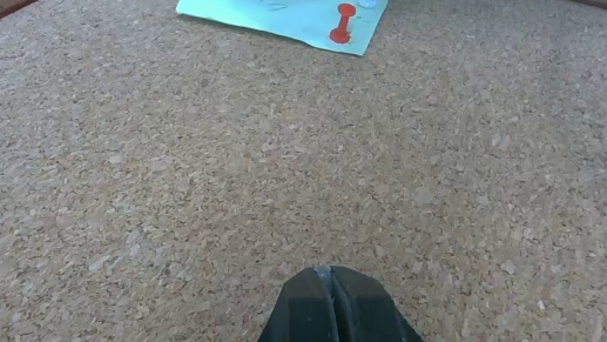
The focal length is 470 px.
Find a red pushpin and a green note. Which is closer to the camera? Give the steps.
Red pushpin: at (343, 22), depth: about 16.7 cm
Green note: at (264, 1), depth: about 18.7 cm
Compare the depths: 16.7 < 18.7
Answer: red pushpin
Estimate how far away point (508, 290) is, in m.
0.106
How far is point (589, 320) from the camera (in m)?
0.102
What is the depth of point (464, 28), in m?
0.179
